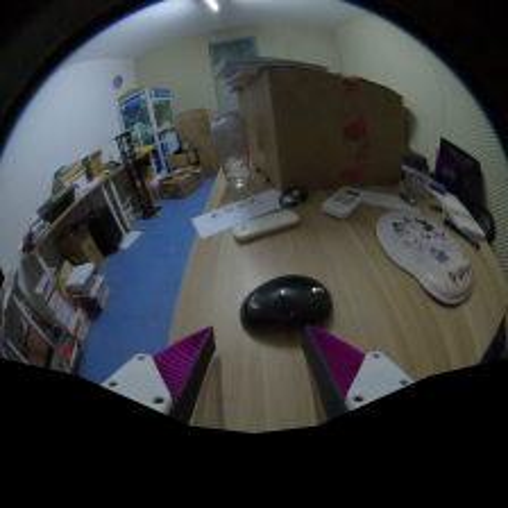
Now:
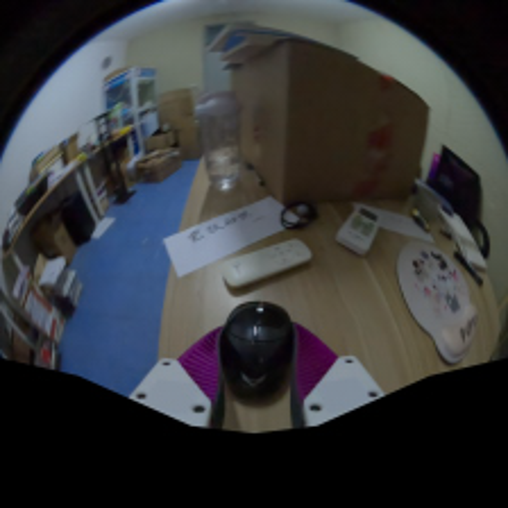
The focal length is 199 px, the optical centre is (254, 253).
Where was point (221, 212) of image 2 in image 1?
[235, 200]
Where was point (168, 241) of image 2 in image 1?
[195, 220]
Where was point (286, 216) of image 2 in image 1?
[283, 198]
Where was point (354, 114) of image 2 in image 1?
[327, 115]
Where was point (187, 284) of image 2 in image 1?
[207, 242]
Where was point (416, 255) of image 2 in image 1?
[397, 219]
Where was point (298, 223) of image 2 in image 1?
[292, 202]
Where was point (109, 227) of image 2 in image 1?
[137, 239]
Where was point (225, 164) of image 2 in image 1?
[238, 167]
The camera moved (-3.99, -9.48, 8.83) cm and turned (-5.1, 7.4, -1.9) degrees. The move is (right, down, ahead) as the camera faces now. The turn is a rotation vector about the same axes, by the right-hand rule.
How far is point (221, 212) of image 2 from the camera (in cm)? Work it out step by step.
In image 1: (235, 200)
Lens distortion: small
Without the rotation = (235, 200) rotated by (5.1, -7.4, 1.9) degrees = (210, 178)
Disparity in y = 178 - 212 = -34 px
Pixels from centre = 178 - 253 = -75 px
Depth = (focal length · move down - pixels from centre · move ahead) / disparity = (199 · (-9.48) - (-75) · 8.83) / (-34) = (-1886.52 - (-662.25)) / (-34) = -1224.27 / (-34) = 36.0 cm
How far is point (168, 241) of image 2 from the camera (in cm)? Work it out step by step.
In image 1: (195, 220)
Lens distortion: too large to triangulate
Depth by eye ≈ 30.3 cm
